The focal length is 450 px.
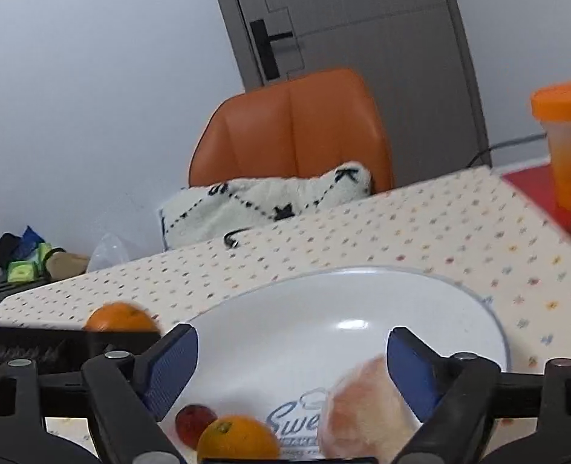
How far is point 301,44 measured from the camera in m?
1.608

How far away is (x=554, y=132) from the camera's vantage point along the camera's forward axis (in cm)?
33.9

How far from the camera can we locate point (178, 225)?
0.954 m

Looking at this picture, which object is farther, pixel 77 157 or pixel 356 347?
pixel 77 157

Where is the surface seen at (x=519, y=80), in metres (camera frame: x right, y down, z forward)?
(0.746, -0.483, 1.249)

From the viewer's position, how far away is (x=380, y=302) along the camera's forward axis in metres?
0.272

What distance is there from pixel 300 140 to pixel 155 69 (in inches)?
38.15

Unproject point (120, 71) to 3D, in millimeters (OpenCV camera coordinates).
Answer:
(-665, -645, 1655)

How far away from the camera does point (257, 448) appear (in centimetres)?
17.9

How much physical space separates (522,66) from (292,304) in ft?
4.195

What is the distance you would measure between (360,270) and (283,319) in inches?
2.35

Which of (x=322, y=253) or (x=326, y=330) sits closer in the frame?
(x=326, y=330)

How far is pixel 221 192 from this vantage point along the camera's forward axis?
3.048 feet

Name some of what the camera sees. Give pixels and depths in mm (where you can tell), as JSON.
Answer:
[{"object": "peeled pomelo segment", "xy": [365, 415], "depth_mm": 191}, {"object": "large orange", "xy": [120, 317], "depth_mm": 207}, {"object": "plate", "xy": [398, 303], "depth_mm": 262}, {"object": "small red fruit", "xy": [196, 421]}]

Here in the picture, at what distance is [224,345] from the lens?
28.7 centimetres

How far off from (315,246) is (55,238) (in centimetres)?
181.0

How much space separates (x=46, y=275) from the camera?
5.727ft

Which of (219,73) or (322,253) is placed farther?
(219,73)
